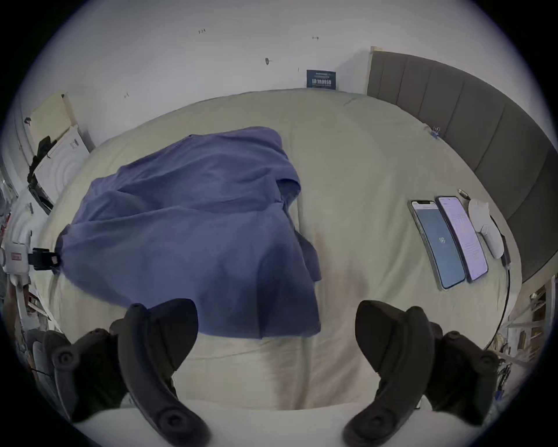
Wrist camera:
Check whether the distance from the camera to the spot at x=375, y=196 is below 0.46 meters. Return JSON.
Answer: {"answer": true}
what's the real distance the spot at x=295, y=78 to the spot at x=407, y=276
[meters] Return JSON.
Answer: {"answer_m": 1.050}
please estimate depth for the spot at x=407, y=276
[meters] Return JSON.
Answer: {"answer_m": 0.145}
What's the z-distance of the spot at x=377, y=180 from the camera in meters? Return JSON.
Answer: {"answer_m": 0.229}
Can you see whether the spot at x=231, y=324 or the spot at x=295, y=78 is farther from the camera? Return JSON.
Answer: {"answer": "spot at x=295, y=78"}
